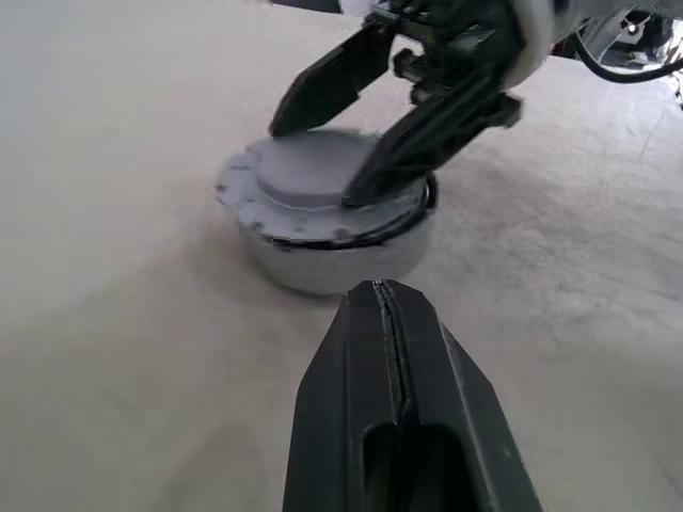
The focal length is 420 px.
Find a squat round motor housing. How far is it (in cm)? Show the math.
Location: (318, 248)
Opposite edges: (239, 226), (436, 195)
Apparent size = sqrt((436 - 239)**2 + (226 - 195)**2) = 199 px
Actual size ~ 8.5 cm
Depth = focal length * actual size / apparent size = 420 * 8.5 / 199 = 17.9 cm
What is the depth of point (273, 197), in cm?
17.8
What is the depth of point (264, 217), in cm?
17.2
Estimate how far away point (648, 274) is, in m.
0.221
